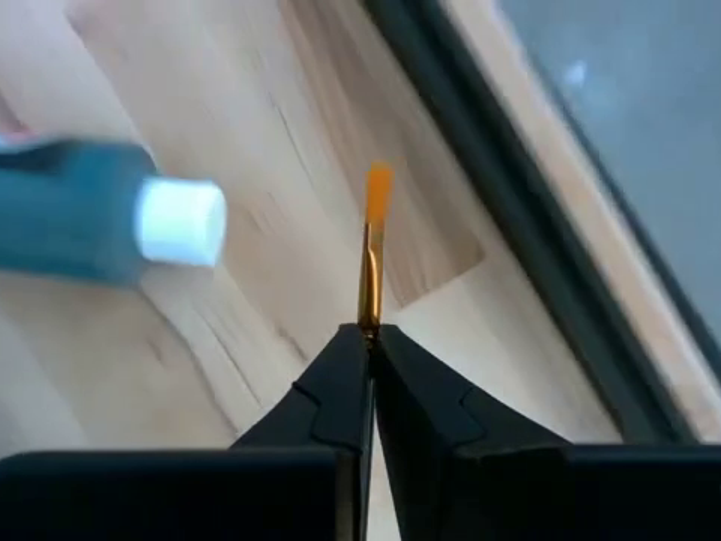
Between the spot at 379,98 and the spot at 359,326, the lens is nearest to the spot at 359,326.
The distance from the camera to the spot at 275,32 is 7.2 inches.
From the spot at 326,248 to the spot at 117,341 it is 3.7 inches.
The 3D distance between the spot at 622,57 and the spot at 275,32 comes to 5.2 inches.
